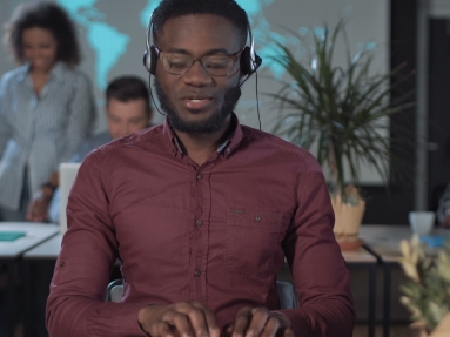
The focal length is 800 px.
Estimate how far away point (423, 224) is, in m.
3.207
